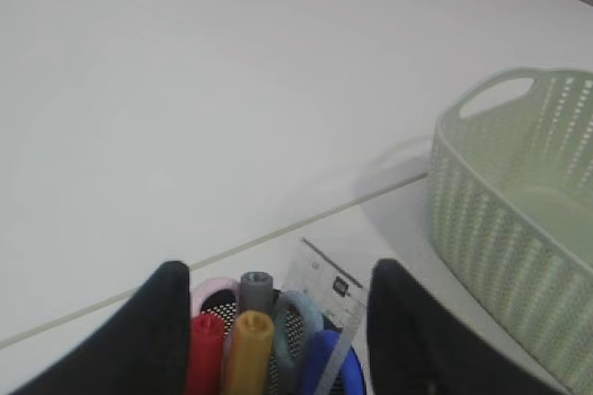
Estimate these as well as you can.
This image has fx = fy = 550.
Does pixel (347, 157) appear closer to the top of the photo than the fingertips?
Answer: Yes.
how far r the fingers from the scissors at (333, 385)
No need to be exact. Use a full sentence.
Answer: The scissors at (333, 385) sits 8 cm from the gripper's fingertips.
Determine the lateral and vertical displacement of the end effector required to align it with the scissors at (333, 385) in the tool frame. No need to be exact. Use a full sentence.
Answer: The in-plane displacement from the gripper axis to the scissors at (333, 385) amounts to 2 cm to the right and 6 cm down.
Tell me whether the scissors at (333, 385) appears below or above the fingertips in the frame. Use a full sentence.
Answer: The scissors at (333, 385) appears below the fingertips in the frame.
